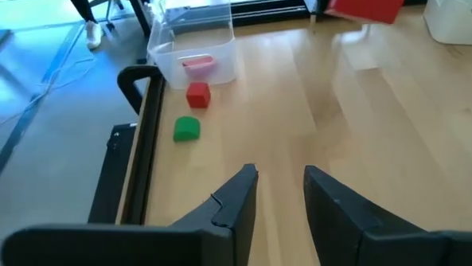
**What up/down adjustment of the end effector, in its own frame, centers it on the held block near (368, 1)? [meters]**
It's 0.072 meters up.

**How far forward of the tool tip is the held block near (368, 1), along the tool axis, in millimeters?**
38 millimeters more.

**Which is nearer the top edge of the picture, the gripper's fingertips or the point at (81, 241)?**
The gripper's fingertips are nearer the top of the picture than the point at (81, 241).

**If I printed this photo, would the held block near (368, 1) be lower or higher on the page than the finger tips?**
In the photo, the held block near (368, 1) appears higher than the finger tips.

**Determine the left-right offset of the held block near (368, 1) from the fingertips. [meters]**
It's 0.042 meters to the right.

